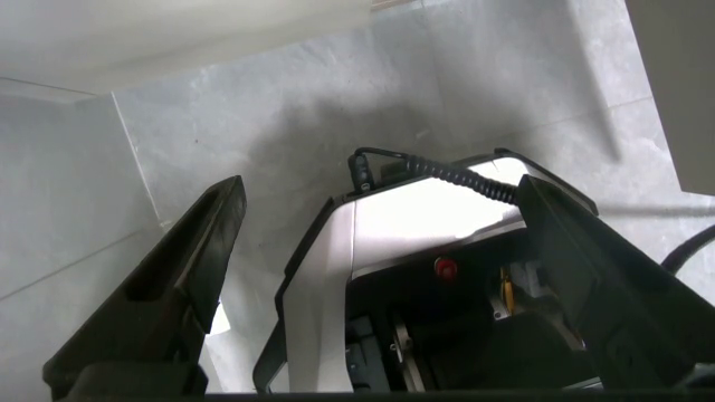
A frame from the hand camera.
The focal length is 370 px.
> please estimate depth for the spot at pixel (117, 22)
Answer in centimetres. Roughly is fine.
32 cm
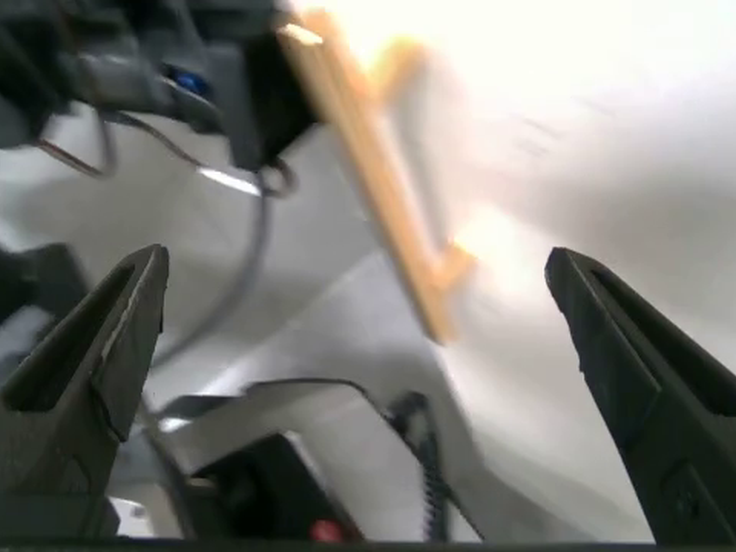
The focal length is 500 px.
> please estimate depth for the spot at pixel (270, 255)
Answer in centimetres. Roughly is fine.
84 cm
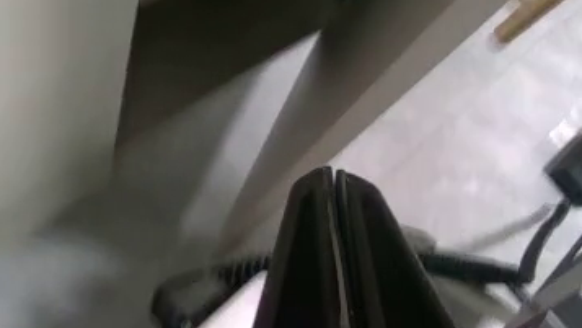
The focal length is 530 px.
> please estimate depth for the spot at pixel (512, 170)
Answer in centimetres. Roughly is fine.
103 cm
